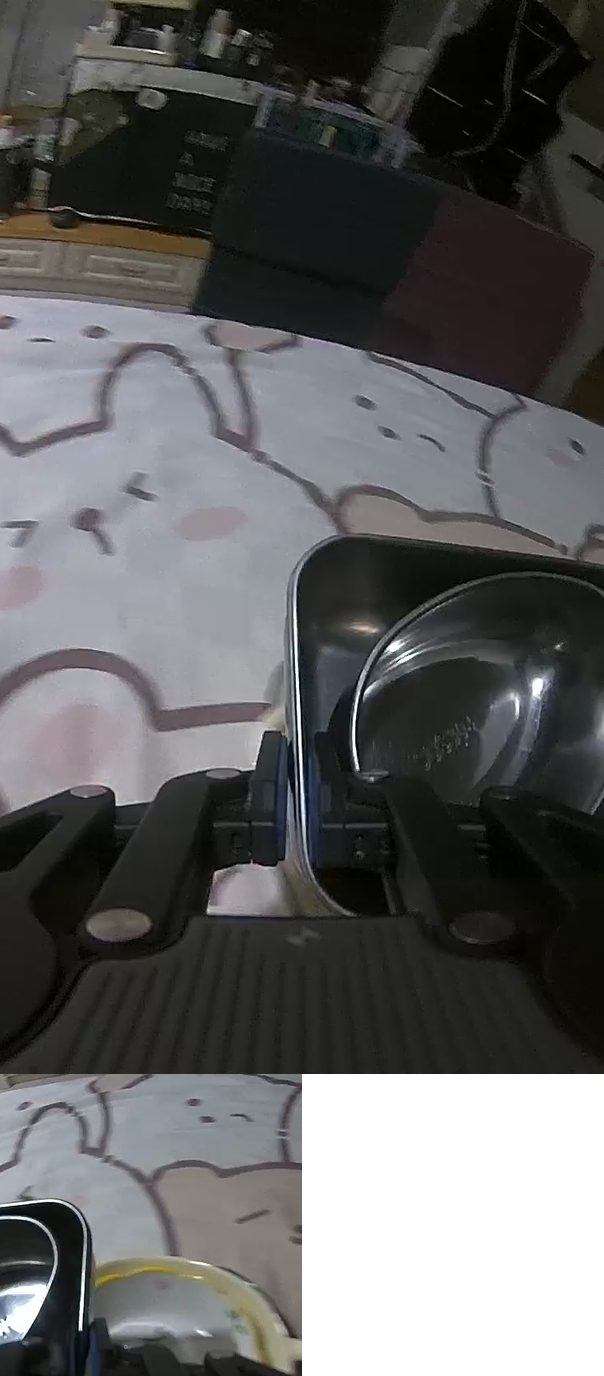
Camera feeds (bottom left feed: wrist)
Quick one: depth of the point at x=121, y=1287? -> About 29.7 cm.
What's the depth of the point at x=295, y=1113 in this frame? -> About 49.4 cm.
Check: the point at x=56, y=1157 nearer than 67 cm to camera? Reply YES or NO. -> YES.
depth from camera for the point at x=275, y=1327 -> About 24.9 cm.
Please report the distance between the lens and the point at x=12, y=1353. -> About 8.9 cm.
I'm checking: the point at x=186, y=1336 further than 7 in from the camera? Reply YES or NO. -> YES.
